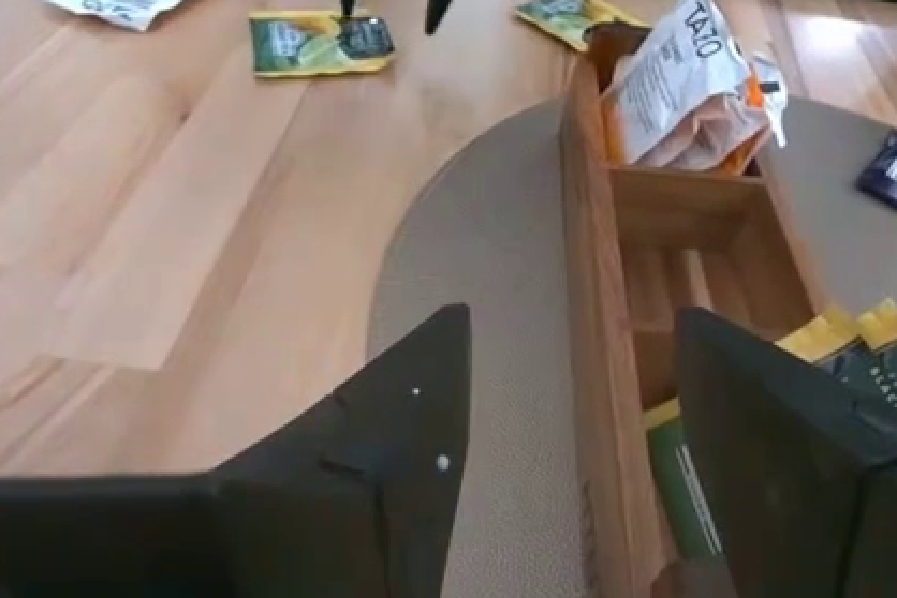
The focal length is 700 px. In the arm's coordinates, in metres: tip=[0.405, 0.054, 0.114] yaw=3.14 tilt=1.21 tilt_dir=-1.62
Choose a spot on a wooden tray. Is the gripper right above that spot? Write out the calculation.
Wooden tray: at (591, 256)
Where the gripper would land: below the picture
Gap right in the picture ≈ 0.026 m
Gap up in the picture ≈ 0.101 m
Picture right, in the arm's axes = (cos(yaw), sin(yaw)) = (cos(3.14), sin(3.14)) = (-1.000, 0.002)
Picture up, in the arm's axes = (-sin(yaw), cos(yaw)) = (-0.002, -1.000)
Move = gap right · picture right + gap up · picture up = 0.026 · (-1.000, 0.002) + 0.101 · (-0.002, -1.000) = (-0.026, -0.101) m
Target = tip + move = (0.405, 0.054) + (-0.026, -0.101) = (0.379, -0.047) m
Distance to move = √((-0.026)² + (-0.101)²) = 0.104 m
Lined up (within 0.02 m)? 0.104 ≥ 0.02, so no
